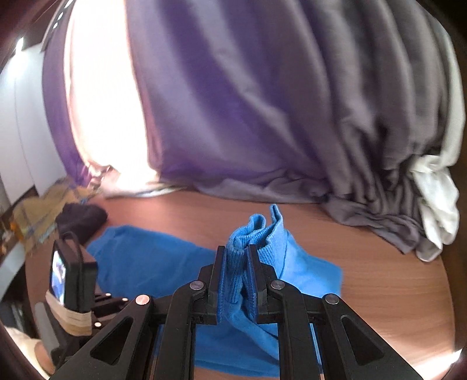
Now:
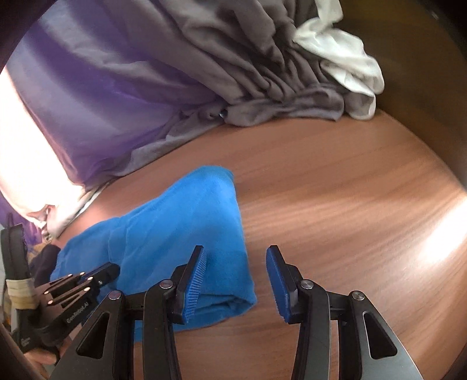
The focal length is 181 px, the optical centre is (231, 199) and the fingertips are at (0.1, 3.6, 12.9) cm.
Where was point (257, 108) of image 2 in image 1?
[354, 210]
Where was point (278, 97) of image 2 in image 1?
[375, 211]
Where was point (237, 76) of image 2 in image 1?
[355, 179]
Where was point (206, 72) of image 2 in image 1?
[336, 164]
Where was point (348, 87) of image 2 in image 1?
[427, 233]
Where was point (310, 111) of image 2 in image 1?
[391, 236]
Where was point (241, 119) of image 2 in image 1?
[338, 214]
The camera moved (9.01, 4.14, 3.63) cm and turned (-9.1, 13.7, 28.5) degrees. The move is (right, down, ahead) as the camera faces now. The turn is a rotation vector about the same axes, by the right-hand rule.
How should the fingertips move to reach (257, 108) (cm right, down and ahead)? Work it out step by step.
Same point in image 1: (354, 210)
Lens distortion: too large to triangulate
Depth by eye ≈ 29.8 cm
Right of the camera ≈ 4.7 cm
Down from the camera ≈ -16.6 cm
Offset = (right, down, depth) - fingertips = (4.7, -16.6, 29.8) - (0.1, 3.6, 12.9) = (4.6, -20.2, 16.9) cm
If I closed now, would that point be between the fingertips? no
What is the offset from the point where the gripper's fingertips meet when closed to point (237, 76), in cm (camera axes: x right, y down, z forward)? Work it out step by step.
Same point in image 1: (355, 179)
Lens distortion: too large to triangulate
Depth by eye ≈ 24.9 cm
Right of the camera ≈ 1.0 cm
Down from the camera ≈ -20.4 cm
Offset = (right, down, depth) - fingertips = (1.0, -20.4, 24.9) - (0.1, 3.6, 12.9) = (0.9, -24.0, 12.0) cm
If I closed now, would that point be between the fingertips? no
